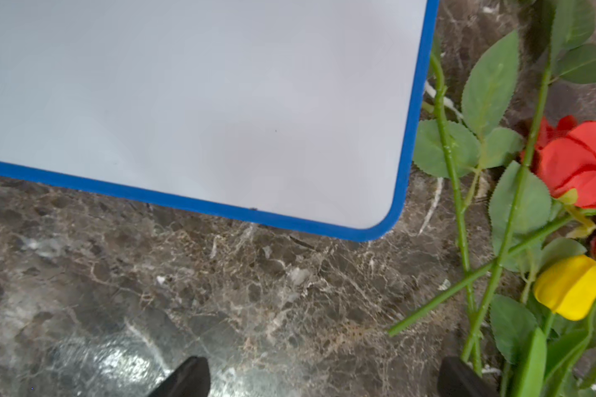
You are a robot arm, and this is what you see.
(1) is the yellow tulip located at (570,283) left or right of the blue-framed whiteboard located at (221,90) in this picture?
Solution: Right
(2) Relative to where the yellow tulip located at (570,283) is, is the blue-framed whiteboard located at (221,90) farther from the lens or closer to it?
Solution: Closer
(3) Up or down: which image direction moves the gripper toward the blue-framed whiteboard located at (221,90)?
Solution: Up
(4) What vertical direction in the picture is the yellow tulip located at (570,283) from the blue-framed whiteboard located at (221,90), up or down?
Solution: Down
